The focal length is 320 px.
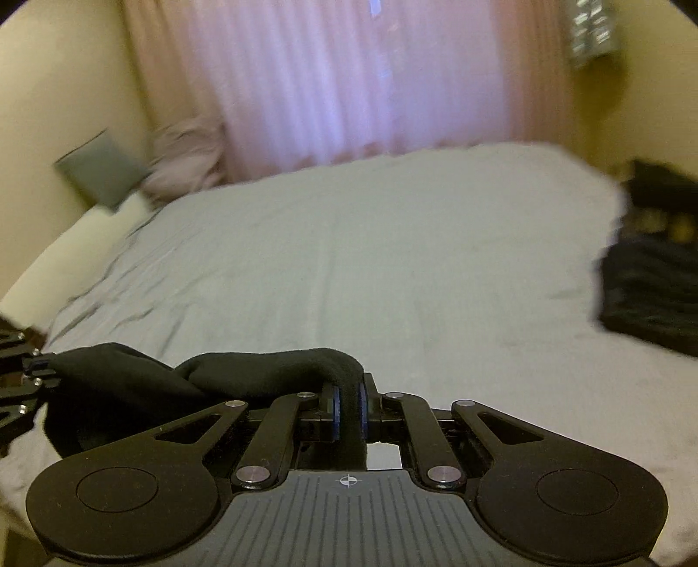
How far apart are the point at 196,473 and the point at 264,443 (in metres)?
0.02

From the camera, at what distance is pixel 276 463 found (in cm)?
6.1

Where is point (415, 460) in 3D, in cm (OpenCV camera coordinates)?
(1.5, 3.3, 6.3)

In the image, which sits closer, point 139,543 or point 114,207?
point 139,543

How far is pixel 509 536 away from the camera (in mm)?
38

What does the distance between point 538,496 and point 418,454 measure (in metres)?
0.03

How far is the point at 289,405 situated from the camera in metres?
0.09

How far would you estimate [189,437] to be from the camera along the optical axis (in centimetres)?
7.6

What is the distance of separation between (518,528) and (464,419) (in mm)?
43

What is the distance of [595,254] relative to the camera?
0.44 m

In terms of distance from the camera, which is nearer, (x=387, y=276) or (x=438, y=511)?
(x=438, y=511)

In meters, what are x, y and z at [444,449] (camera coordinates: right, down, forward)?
(0.023, 0.033, 0.066)

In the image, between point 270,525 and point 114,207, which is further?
point 114,207

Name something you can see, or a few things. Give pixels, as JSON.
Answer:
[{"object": "pink curtain", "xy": [349, 79]}]

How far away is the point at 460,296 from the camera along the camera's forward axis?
0.45m

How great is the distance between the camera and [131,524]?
0.04 meters

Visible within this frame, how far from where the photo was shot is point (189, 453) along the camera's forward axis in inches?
2.42
